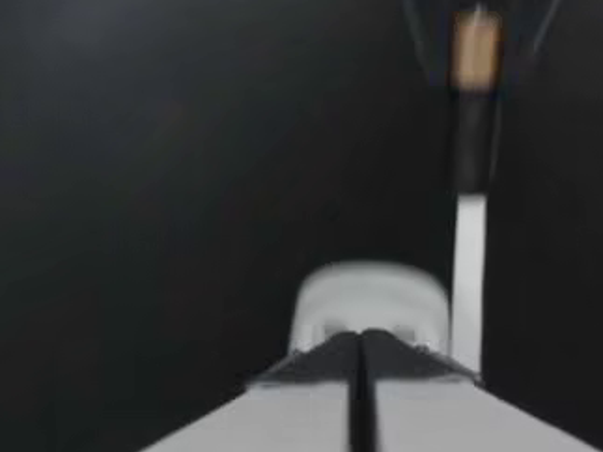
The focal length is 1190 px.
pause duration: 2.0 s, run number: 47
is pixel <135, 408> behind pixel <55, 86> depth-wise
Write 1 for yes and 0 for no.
0
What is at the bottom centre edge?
the gripper's jaws
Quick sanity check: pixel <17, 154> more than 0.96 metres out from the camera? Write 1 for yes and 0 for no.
0
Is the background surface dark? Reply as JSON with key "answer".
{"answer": "yes"}
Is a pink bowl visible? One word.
No
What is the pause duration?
The pause duration is 2.0 s.
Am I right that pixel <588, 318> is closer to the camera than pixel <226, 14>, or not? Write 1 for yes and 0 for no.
1
